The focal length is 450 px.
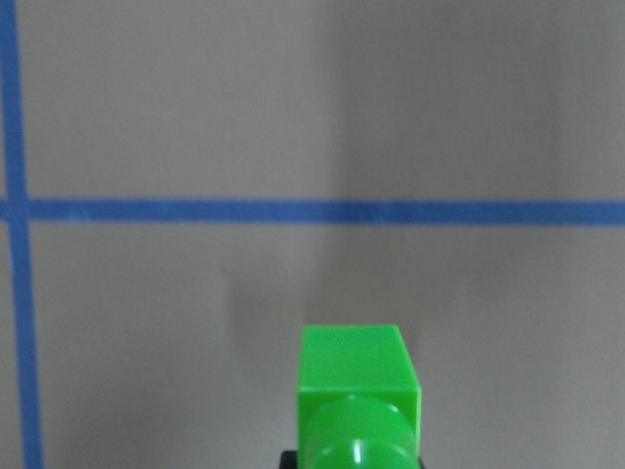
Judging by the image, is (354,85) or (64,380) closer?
(354,85)

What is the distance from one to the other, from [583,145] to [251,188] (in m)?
0.150

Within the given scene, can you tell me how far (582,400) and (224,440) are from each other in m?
0.172

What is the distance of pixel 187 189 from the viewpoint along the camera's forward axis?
0.699 ft

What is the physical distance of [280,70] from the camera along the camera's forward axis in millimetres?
206

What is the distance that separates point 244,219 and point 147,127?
0.206 feet

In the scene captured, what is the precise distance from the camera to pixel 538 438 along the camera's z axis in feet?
0.699

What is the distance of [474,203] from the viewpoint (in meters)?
0.204

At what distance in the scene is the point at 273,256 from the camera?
212mm

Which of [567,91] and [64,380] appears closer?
[567,91]

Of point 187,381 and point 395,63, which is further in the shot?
point 187,381

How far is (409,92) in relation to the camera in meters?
0.203

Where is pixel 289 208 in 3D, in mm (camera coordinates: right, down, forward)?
(-11, -11, 210)

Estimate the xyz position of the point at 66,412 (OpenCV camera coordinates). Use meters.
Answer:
(-0.125, 0.091, 0.228)

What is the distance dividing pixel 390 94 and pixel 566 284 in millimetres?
118

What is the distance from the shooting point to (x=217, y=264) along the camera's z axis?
215 mm

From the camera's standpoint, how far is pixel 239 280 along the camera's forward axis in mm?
215

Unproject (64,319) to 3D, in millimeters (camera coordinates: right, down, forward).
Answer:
(-123, 43, 223)

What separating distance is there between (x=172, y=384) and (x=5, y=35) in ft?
0.608

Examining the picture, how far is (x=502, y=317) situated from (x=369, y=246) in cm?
6.9

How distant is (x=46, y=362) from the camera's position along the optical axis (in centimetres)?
22.6
